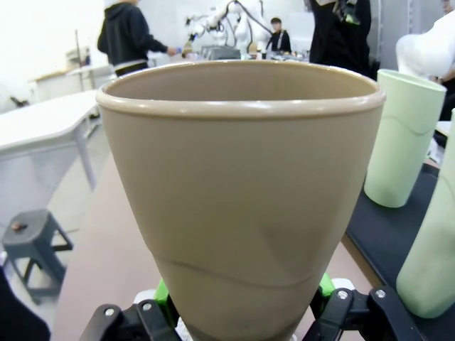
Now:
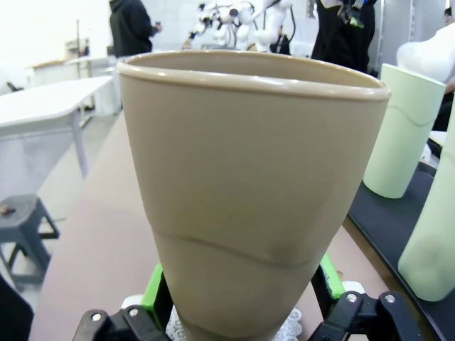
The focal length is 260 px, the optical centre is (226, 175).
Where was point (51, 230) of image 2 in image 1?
[64, 242]
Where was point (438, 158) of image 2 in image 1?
[444, 149]
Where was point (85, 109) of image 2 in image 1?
[90, 117]
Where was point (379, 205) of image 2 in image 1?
[380, 216]
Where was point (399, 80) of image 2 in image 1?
[395, 87]
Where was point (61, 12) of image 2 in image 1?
[59, 23]
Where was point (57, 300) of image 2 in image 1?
[69, 328]
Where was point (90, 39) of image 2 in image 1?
[90, 48]
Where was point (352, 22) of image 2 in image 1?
[347, 19]
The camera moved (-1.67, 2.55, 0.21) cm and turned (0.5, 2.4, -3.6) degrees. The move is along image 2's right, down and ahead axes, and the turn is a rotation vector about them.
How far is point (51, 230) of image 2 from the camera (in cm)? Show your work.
Same point in image 1: (64, 242)
Lens distortion: too large to triangulate
Depth by eye ≈ 122.4 cm
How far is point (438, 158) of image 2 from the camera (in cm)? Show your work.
Same point in image 1: (444, 149)
Lens distortion: too large to triangulate
Depth by eye ≈ 78.5 cm
